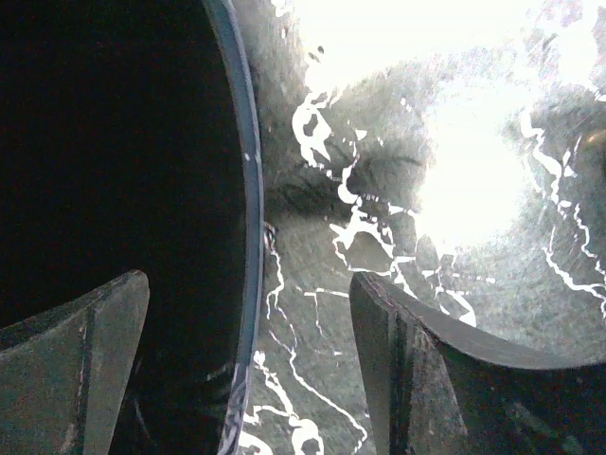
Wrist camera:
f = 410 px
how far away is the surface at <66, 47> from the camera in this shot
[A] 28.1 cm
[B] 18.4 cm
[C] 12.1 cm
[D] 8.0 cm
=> [B]
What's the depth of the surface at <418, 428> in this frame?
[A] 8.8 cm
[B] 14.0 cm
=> [A]
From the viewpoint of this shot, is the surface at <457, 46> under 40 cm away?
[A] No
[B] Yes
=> [B]
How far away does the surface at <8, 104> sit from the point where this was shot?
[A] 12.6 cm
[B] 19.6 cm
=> [B]
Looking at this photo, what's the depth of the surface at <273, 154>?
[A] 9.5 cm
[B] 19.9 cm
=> [B]
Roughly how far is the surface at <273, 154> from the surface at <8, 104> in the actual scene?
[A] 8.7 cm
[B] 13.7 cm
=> [B]
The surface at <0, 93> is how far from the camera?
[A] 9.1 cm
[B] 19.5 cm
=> [B]
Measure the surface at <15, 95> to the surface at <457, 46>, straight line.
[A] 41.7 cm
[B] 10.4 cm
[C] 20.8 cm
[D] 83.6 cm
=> [C]
